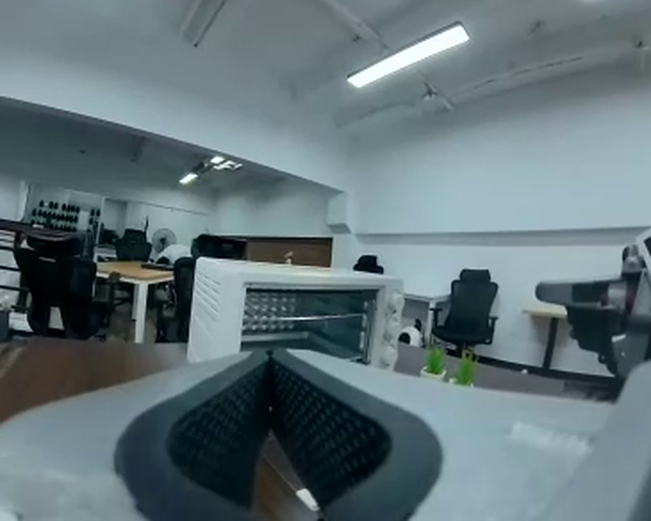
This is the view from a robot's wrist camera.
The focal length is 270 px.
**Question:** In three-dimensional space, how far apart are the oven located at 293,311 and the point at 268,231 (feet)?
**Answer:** 14.8 feet

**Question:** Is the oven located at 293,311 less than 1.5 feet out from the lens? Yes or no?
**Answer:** no

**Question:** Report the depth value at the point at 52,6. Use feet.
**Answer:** 3.2 feet

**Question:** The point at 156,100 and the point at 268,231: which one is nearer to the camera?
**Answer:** the point at 156,100

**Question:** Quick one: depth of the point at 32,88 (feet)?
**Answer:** 3.8 feet

